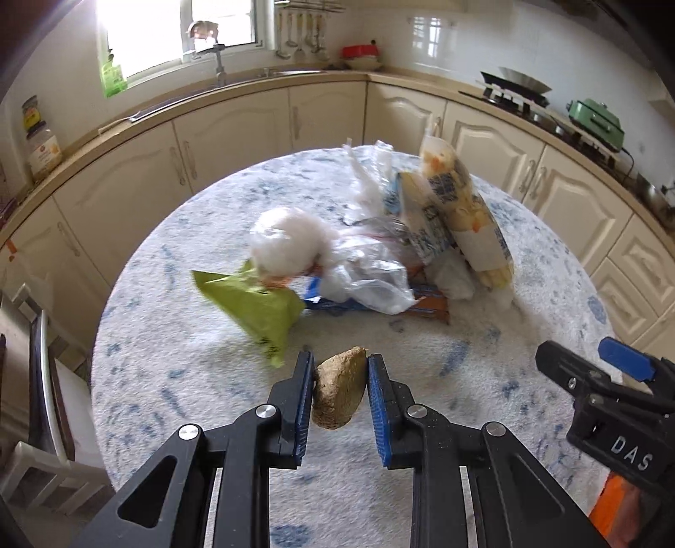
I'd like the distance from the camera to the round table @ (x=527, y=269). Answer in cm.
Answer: 22.5 cm
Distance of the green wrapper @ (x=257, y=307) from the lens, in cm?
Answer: 15.3 cm
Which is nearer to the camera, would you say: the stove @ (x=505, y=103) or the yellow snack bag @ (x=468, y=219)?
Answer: the yellow snack bag
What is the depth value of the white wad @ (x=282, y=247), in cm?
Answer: 15.3 cm
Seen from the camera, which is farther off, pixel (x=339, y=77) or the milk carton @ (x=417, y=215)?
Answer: pixel (x=339, y=77)
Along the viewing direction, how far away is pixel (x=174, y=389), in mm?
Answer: 147 mm
